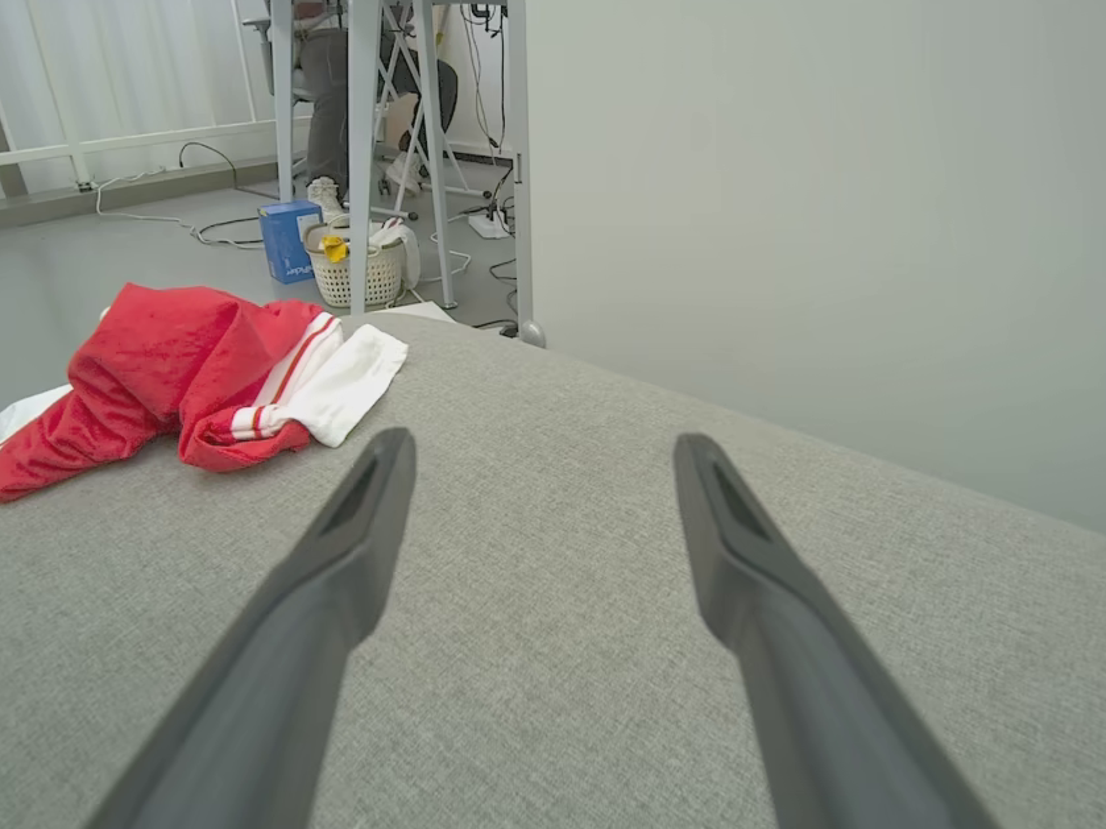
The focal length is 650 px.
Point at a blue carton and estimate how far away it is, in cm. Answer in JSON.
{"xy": [290, 219], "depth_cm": 156.5}
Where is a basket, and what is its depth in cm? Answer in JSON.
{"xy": [384, 276], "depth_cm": 144.2}
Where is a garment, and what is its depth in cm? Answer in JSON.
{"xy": [208, 368], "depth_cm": 33.9}
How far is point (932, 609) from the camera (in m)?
0.24
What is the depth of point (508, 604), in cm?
25.3
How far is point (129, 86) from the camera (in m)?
2.31
